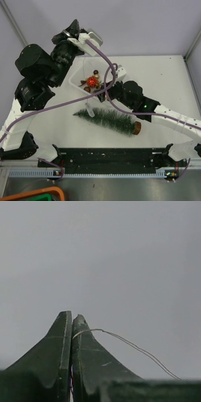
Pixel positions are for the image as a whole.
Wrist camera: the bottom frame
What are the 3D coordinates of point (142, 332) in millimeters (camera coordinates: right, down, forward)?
(103, 76, 732)

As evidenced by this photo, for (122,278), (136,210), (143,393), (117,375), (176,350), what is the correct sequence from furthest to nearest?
(176,350) → (122,278) → (136,210) → (117,375) → (143,393)

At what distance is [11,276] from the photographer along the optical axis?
2.045 feet

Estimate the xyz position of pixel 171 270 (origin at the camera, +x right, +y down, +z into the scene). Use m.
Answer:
(0.163, -0.073, 0.683)

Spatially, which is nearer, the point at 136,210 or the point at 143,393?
the point at 143,393

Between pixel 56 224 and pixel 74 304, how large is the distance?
0.189 m

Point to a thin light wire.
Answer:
(125,343)

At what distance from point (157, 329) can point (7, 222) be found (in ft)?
1.427

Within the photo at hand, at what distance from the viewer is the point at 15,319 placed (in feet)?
2.173

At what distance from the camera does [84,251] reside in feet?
2.077

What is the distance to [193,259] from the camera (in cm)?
68.2

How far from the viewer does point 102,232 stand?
62.4 centimetres

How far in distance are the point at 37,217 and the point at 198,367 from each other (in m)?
0.563

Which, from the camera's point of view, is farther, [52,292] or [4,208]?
[52,292]

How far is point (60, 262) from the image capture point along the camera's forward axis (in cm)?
63.2

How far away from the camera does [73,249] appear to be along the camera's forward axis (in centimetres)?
62.7

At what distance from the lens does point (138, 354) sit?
75.3 cm

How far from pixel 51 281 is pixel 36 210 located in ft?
0.526
